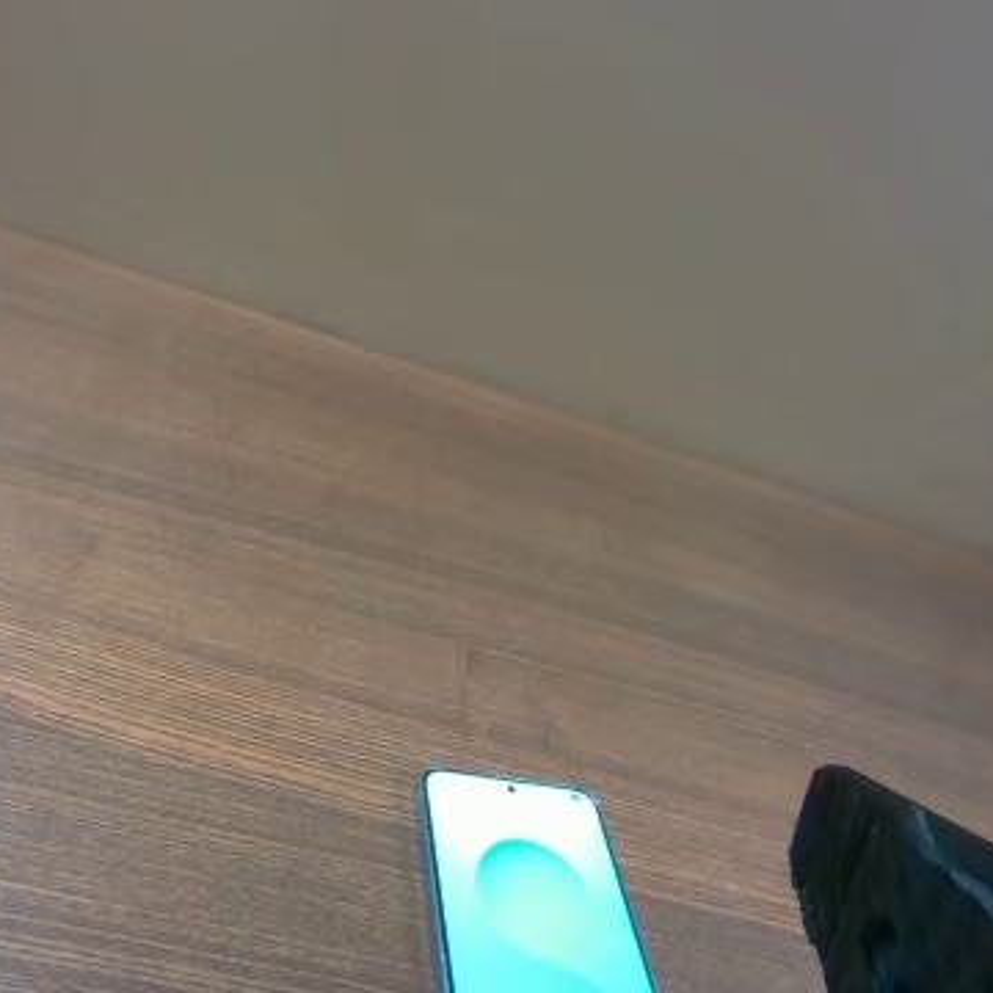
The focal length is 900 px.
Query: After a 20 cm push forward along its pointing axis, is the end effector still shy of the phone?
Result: No
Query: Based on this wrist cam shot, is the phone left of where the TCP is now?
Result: No
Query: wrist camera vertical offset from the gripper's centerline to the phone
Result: Down by 17.2 cm
